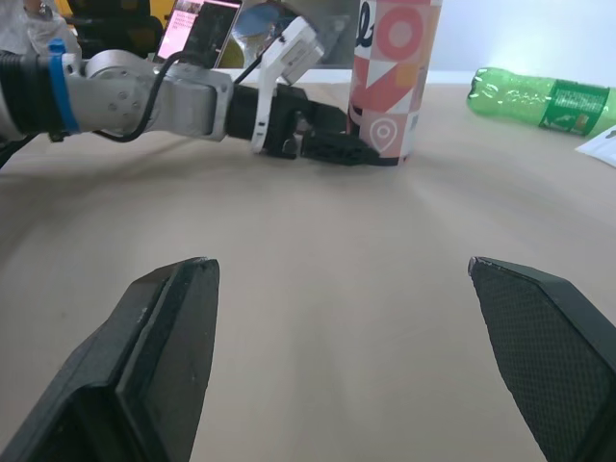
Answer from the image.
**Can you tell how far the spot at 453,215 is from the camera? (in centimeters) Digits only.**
30

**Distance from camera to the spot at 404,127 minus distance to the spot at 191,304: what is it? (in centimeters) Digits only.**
27

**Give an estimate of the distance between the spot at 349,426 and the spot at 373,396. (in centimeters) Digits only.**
2

